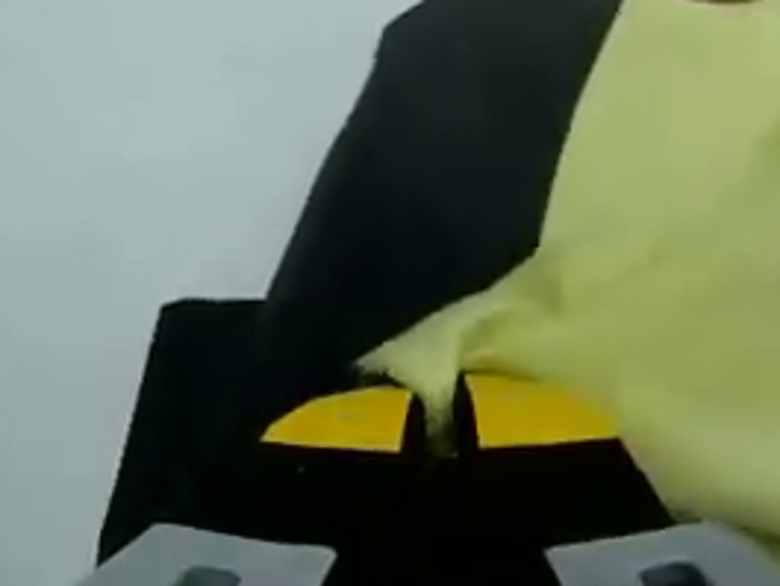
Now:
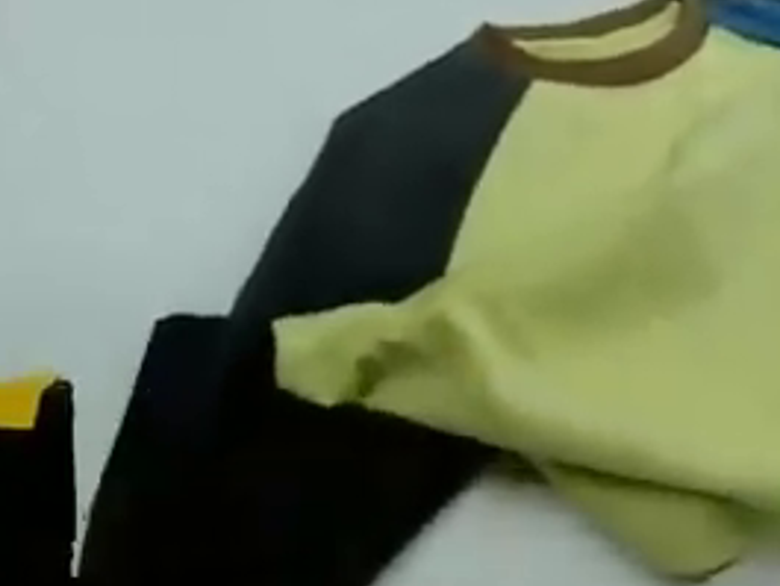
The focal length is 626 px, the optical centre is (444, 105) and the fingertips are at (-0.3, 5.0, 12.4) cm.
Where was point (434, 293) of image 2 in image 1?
[532, 274]
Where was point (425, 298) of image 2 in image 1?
[522, 283]
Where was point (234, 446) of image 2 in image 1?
[277, 489]
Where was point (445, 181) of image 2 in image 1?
[535, 115]
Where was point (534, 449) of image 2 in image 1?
[665, 487]
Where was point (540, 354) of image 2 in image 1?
[662, 359]
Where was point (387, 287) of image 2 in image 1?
[471, 264]
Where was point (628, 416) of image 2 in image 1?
[774, 449]
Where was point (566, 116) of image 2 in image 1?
[669, 36]
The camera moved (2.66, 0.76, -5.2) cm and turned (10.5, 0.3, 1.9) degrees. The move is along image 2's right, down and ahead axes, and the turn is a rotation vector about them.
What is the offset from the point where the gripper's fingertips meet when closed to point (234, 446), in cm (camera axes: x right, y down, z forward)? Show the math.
In image 1: (277, 489)
Lens distortion: significant, but it mostly cancels in the depth
Without the rotation = (277, 489) rotated by (-10.5, -0.3, -1.9) degrees = (265, 677)
Disparity in y = 677 - 446 = 231 px
Pixels from centre = 677 - 105 = 572 px
Depth = (focal length * move down - pixels from centre * move ahead) / disparity = (626 * 0.76 - 572 * (-5.2)) / 231 = (475.76 - (-2974.4)) / 231 = 3450.16 / 231 = 14.9 cm
Right of the camera: about -5.9 cm
Down from the camera: about 9.5 cm
Offset = (right, down, depth) - fingertips = (-5.9, 9.5, 14.9) - (-0.3, 5.0, 12.4) = (-5.6, 4.5, 2.5) cm
Between the fingers? no
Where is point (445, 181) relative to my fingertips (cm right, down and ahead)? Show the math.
In image 1: (535, 115)
Lens distortion: small
Without the rotation = (535, 115) rotated by (-10.5, -0.3, -1.9) degrees = (536, 228)
Disparity in x = 536 - 445 = 91 px
Pixels from centre = 536 - 444 = 92 px
Depth = (focal length * move right - pixels from centre * move ahead) / disparity = (626 * 2.66 - 92 * (-5.2)) / 91 = (1665.16 - (-478.4)) / 91 = 2143.56 / 91 = 23.6 cm
Right of the camera = (x - centre x) * depth / focal length = (445 - 444) * 23.6 / 626 = 0.0 cm
Down from the camera = (y - centre y) * depth / focal length = (181 - 105) * 23.6 / 626 = 2.9 cm
Offset = (right, down, depth) - fingertips = (0.0, 2.9, 23.6) - (-0.3, 5.0, 12.4) = (0.3, -2.1, 11.2) cm
Between the fingers? no
